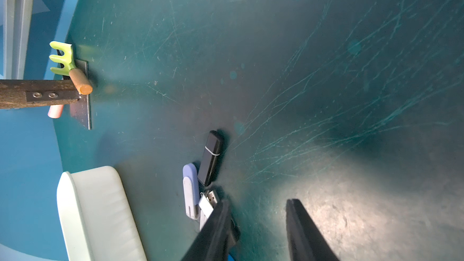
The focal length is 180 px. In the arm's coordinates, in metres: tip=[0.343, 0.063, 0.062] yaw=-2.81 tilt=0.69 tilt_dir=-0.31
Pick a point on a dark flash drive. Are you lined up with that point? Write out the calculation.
Dark flash drive: pixel (212, 151)
Spot straight below the gripper: (293, 176)
Gap right in the picture: about -0.082 m
Gap up in the picture: about 0.008 m
Picture right, in the arm's axes = (cos(yaw), sin(yaw)) = (cos(-2.81), sin(-2.81)) = (-0.946, -0.326)
Picture up, in the arm's axes = (-sin(yaw), cos(yaw)) = (0.326, -0.946)
Move = gap right * picture right + gap up * picture up = -0.082 * (-0.946, -0.326) + 0.008 * (0.326, -0.946) = (0.080, 0.019) m
Target = tip + move = (0.343, 0.063) + (0.080, 0.019) = (0.423, 0.082) m
Length of the move = sqrt(0.080^2 + 0.019^2) = 0.082 m
Lined up (within 0.02 m)? 0.082 >= 0.02, so no
